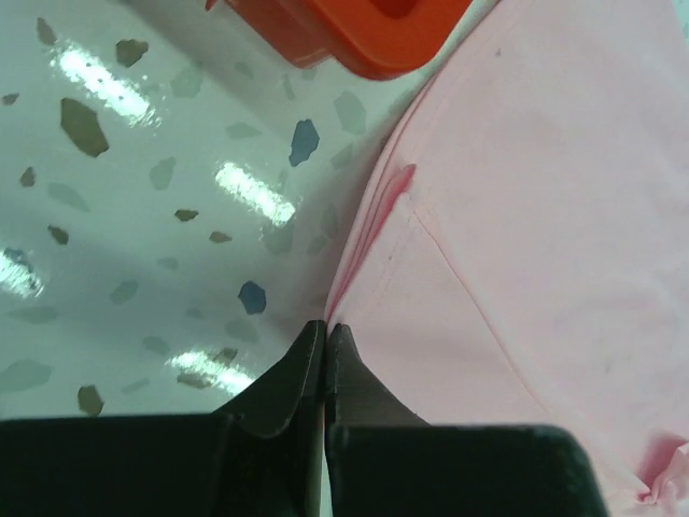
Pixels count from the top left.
The depth of the surface at (33, 218) is 14.9 cm.
The nearer to the camera, of the surface at (672, 187) and the surface at (301, 87), is the surface at (301, 87).
From where the picture was taken, the surface at (468, 293) is about 23.2 cm away.
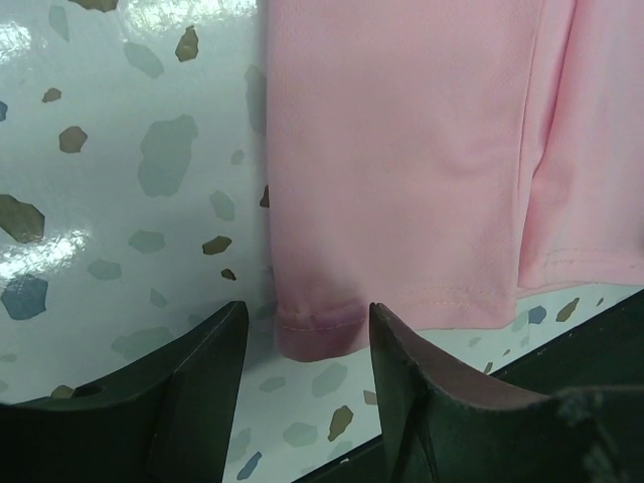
The depth of the surface at (494, 211) is 17.9 cm.
The nearer to the camera, of the surface at (124, 259) and the surface at (527, 71), is the surface at (124, 259).
From where the picture was taken, the surface at (228, 204) is about 13.7 cm away.
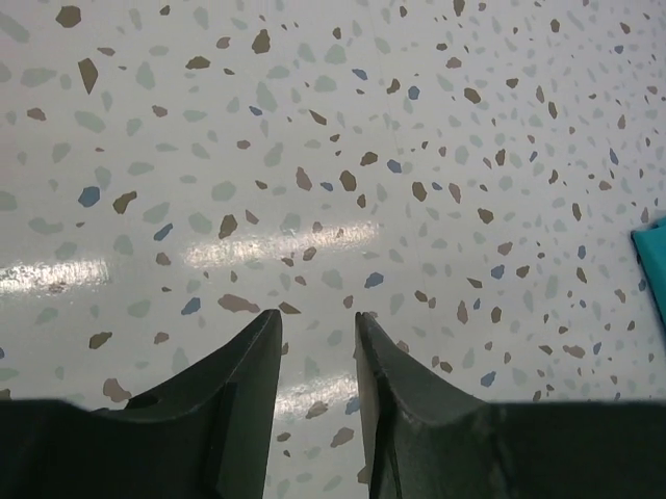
The depth of the surface at (513, 36) is 45.2 cm.
The nearer to the camera, of the surface at (107, 80) and the surface at (267, 327), is the surface at (267, 327).
From where the picture was taken, the surface at (421, 304) is about 36.1 cm away.
